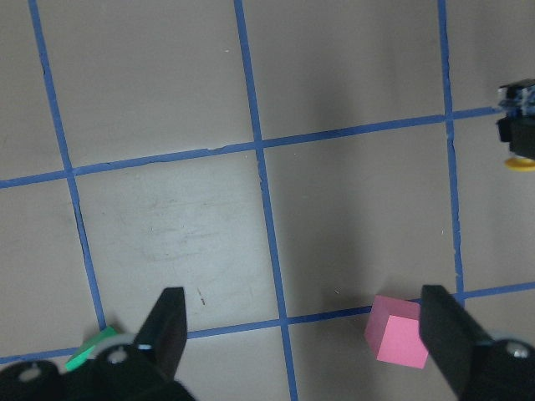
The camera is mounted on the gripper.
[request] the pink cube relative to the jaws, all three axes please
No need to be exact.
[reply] 12 centimeters to the right; 18 centimeters down; 28 centimeters forward
